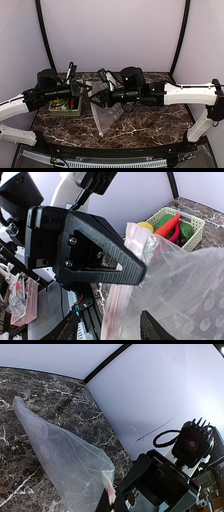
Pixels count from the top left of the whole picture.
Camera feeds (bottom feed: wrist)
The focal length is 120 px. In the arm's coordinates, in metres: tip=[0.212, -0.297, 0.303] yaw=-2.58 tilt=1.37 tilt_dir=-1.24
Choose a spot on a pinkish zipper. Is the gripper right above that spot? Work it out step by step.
Pinkish zipper: pixel (111, 493)
Where the gripper would land: (29, 505)
Offset right in the image ~ -0.012 m (measured parallel to the ground, though from here the point appears right of the landing spot)
Offset up in the image ~ -0.006 m (measured parallel to the ground, though from here the point appears above the landing spot)
Image right, in the arm's axes = (cos(yaw), sin(yaw)) = (cos(-2.58), sin(-2.58)) = (-0.846, -0.533)
Image up, in the arm's axes = (-sin(yaw), cos(yaw)) = (0.533, -0.846)
Move = offset right * image right + offset up * image up = -0.012 * (-0.846, -0.533) + (-0.006) * (0.533, -0.846) = (0.007, 0.011) m
New position = tip + move = (0.212, -0.297) + (0.007, 0.011) = (0.219, -0.286) m
Distance to move = sqrt(0.007**2 + 0.011**2) = 0.013 m
Lined up (within 0.02 m)? 0.013 < 0.02, so yes
